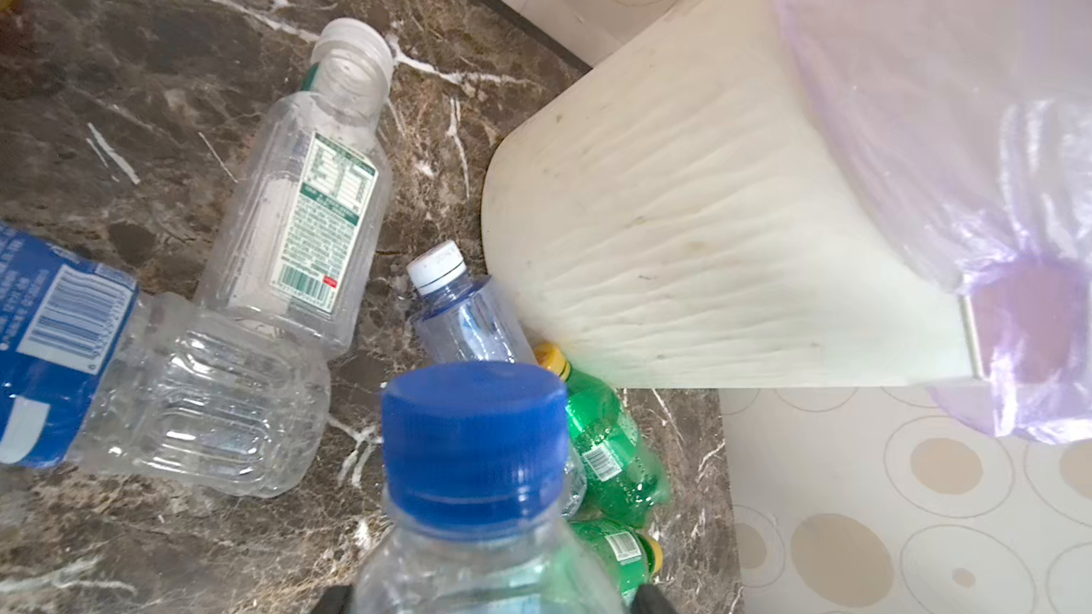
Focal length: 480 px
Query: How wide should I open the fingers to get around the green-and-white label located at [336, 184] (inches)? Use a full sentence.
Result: The true width of the green-and-white label located at [336, 184] is 1.1 in.
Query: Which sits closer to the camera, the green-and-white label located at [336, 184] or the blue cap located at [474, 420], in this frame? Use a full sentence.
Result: In this photo, of the green-and-white label located at [336, 184] and the blue cap located at [474, 420], the one closer to the camera is the blue cap.
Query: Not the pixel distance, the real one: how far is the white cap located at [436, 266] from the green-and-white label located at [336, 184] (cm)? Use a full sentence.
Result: The direct distance between the white cap located at [436, 266] and the green-and-white label located at [336, 184] works out to 7.5 cm.
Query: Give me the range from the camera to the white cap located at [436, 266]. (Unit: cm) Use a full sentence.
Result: The camera is separated from the white cap located at [436, 266] by 26.7 cm.
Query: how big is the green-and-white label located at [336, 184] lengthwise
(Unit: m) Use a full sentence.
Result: From one end to the other, the green-and-white label located at [336, 184] is roughly 0.070 m.
